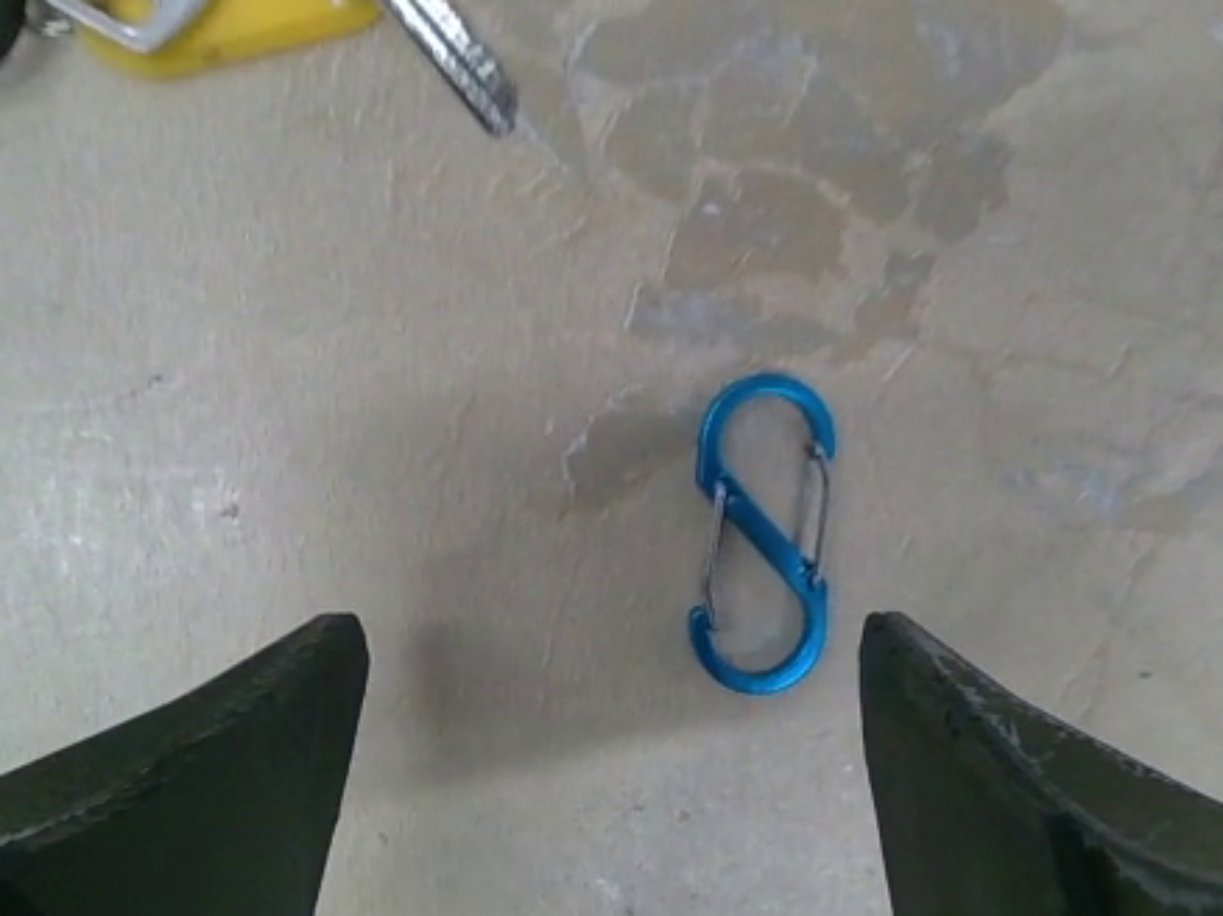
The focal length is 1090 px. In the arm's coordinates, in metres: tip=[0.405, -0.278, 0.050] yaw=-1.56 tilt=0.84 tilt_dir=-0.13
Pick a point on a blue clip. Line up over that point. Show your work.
Blue clip: pixel (732, 504)
Going straight down, the gripper lands at: (590, 610)
Error right in the picture ~ 0.022 m
Error up in the picture ~ 0.017 m
Picture right, in the arm's axes = (cos(yaw), sin(yaw)) = (cos(-1.56), sin(-1.56)) = (0.011, -1.000)
Picture up, in the arm's axes = (-sin(yaw), cos(yaw)) = (1.000, 0.011)
Move = error right * picture right + error up * picture up = 0.022 * (0.011, -1.000) + 0.017 * (1.000, 0.011) = (0.017, -0.022) m
Target = tip + move = (0.405, -0.278) + (0.017, -0.022) = (0.422, -0.300) m
Distance to move = sqrt(0.017**2 + (-0.022)**2) = 0.028 m
Lined up to begin with (within 0.02 m)? 0.028 >= 0.02, so no
